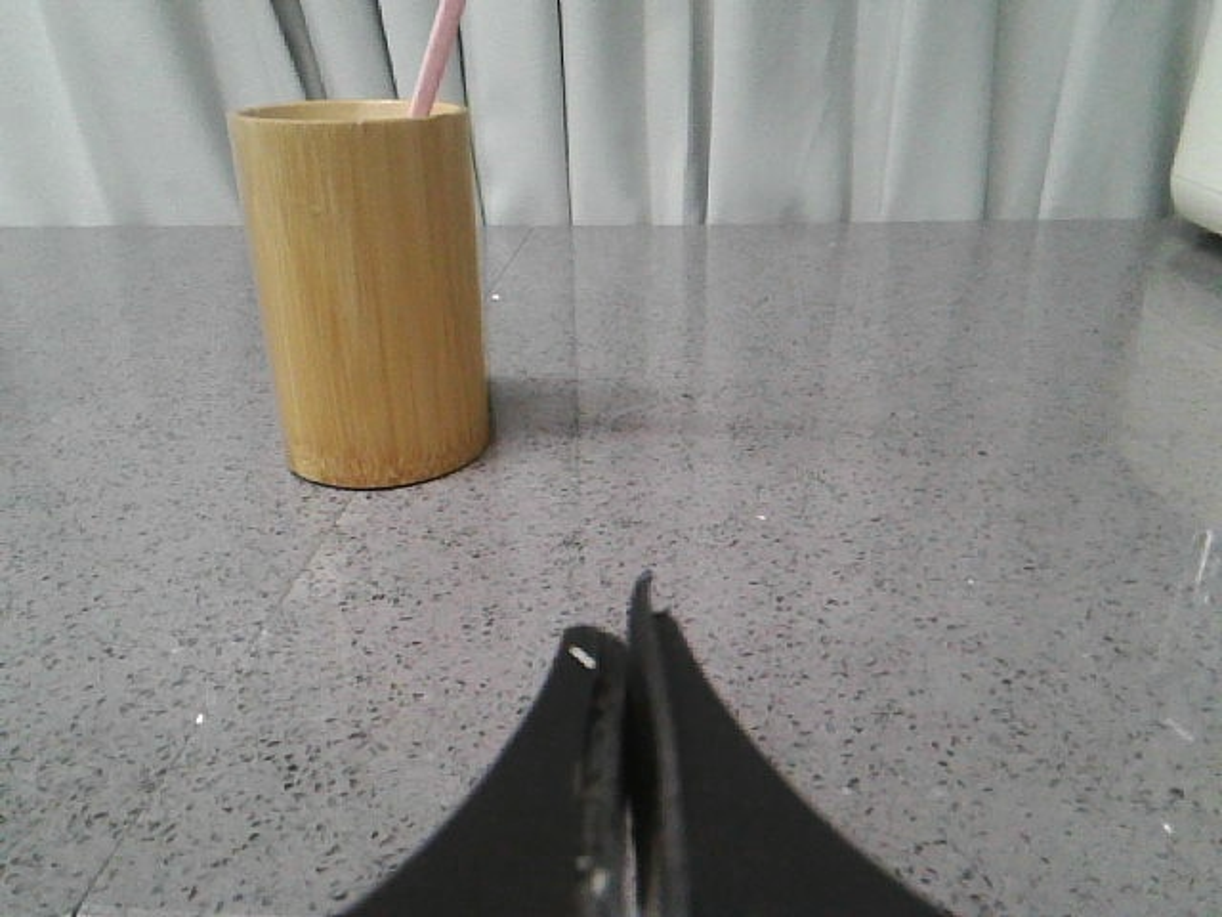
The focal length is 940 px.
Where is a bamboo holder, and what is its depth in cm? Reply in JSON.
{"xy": [373, 287], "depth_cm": 32.1}
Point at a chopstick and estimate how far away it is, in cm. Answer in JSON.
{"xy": [436, 58], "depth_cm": 30.6}
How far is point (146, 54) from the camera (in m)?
0.728
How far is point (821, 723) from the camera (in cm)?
23.4
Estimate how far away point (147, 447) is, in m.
0.392
